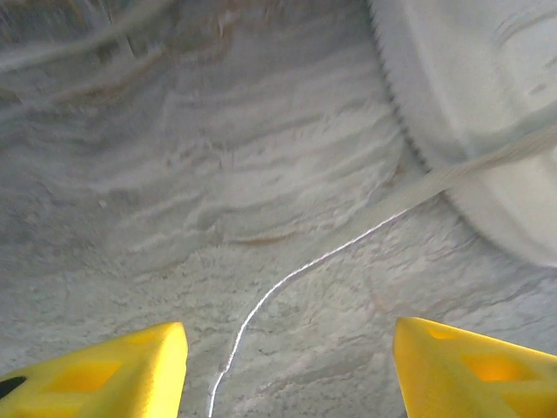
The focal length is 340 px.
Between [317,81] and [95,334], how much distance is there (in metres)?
0.13

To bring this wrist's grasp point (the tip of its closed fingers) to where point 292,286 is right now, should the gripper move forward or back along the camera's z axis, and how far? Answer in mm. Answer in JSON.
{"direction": "forward", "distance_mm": 41}

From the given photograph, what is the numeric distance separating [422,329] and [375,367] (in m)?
0.07

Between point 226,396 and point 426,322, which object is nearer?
point 426,322

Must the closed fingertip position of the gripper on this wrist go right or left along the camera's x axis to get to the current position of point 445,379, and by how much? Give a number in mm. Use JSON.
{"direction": "right", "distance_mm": 30}

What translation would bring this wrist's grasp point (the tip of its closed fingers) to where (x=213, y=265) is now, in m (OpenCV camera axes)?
(-0.027, -0.014, 0.036)

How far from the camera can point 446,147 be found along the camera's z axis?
0.12m

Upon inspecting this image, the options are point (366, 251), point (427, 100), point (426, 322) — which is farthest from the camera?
point (366, 251)

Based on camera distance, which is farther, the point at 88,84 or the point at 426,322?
the point at 88,84

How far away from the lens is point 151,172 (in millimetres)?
125

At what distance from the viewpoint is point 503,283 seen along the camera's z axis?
14.9 centimetres

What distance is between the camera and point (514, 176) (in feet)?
0.33

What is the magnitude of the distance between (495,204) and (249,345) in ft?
0.33

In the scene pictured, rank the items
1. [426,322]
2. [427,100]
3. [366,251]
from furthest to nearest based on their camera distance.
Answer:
[366,251] → [427,100] → [426,322]

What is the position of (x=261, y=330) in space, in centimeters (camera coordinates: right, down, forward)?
(-0.8, 4.7, 13.1)

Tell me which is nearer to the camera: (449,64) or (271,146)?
(449,64)

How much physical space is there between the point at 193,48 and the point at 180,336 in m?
0.10

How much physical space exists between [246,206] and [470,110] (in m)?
0.08

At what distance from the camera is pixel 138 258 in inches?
4.89

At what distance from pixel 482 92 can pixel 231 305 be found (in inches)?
4.26

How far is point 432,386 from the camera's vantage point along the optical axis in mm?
71

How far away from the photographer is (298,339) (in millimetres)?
134

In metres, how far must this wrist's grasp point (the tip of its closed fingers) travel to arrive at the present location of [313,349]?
0.05

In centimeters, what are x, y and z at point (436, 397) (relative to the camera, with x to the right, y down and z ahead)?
(3.1, 3.8, 6.9)

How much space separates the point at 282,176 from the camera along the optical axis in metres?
0.13

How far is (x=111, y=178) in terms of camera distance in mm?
123

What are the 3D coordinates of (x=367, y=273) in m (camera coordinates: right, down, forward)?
(0.034, 0.026, 0.139)
